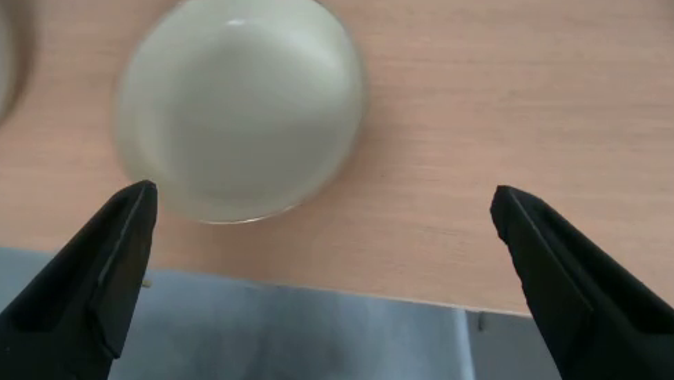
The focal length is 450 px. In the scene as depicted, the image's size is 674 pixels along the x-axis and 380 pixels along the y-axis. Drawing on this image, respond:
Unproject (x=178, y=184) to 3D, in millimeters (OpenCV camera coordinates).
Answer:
(-87, -3, 241)

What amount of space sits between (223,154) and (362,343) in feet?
2.610

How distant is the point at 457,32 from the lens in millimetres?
262

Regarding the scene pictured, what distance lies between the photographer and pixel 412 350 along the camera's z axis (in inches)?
37.08

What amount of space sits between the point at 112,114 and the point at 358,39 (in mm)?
151

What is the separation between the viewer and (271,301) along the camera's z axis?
0.992m

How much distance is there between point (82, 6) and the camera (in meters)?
0.289

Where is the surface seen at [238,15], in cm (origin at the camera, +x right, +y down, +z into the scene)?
(-6.1, -10.7, 27.7)

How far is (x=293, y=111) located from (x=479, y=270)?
12.7cm

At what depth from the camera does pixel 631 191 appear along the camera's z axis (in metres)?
0.226

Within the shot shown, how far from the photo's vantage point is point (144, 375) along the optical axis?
3.195ft

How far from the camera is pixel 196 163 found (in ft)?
0.803

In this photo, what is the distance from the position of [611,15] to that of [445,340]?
79.5cm

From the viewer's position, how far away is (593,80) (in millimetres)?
247

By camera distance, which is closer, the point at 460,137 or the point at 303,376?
the point at 460,137

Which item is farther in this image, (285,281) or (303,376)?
(303,376)

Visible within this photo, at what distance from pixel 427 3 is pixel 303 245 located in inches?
6.21

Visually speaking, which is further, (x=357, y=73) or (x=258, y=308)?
(x=258, y=308)

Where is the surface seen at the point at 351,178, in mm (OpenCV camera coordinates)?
(7, -6, 237)

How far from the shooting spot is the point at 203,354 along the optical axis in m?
0.977

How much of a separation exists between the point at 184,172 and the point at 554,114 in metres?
0.196
